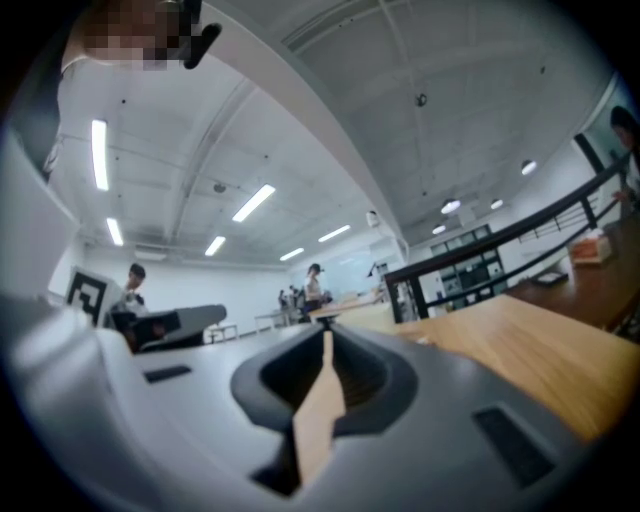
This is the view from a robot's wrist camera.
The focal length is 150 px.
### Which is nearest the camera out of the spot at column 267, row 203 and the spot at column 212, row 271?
the spot at column 267, row 203

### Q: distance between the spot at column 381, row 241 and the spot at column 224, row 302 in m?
6.12 meters

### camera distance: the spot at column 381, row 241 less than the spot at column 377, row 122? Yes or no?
no

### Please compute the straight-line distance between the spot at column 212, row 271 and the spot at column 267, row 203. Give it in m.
3.37 meters

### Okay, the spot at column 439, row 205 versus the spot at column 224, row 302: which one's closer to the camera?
the spot at column 224, row 302

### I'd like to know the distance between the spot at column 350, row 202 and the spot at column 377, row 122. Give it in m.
2.81 meters

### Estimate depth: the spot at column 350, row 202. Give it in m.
4.85 meters

